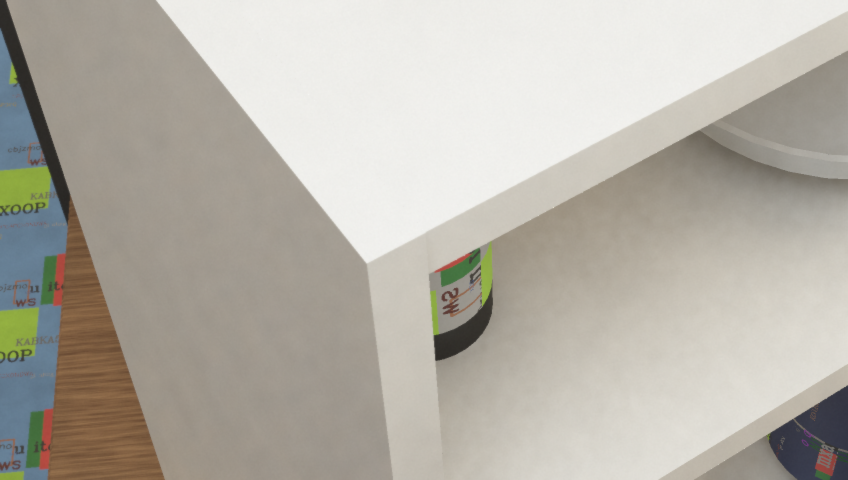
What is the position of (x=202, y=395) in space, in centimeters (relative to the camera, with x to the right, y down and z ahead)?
(-8.5, 6.0, 62.9)

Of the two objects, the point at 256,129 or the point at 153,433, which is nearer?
the point at 256,129

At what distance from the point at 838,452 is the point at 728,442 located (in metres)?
0.166

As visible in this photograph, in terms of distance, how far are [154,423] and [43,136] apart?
1.066 ft

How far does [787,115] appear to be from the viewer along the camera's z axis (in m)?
0.606

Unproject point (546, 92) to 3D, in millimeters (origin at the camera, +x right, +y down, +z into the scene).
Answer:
(28, -34, 381)

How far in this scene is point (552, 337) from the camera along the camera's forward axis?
0.553 meters

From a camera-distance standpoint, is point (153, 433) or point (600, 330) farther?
point (153, 433)

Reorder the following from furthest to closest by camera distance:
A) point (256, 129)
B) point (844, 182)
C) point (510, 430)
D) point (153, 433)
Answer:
point (153, 433), point (844, 182), point (510, 430), point (256, 129)

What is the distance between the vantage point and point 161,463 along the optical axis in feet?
2.795

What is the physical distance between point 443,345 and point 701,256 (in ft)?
0.325

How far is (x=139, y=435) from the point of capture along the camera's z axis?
0.974 meters

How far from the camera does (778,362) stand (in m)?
0.542

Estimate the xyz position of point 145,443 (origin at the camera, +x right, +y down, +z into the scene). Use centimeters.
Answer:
(-16.5, 12.0, 97.0)

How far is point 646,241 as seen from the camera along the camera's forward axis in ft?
1.894

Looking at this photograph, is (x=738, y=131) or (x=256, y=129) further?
(x=738, y=131)

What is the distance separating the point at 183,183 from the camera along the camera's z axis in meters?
0.479

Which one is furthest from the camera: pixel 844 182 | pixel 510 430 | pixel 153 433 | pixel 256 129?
pixel 153 433

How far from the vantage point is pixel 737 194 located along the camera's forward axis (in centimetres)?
58.9

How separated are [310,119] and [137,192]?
187 mm

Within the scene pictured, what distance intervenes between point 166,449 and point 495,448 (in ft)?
1.046

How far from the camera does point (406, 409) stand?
1.314 ft

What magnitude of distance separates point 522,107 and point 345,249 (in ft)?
0.179
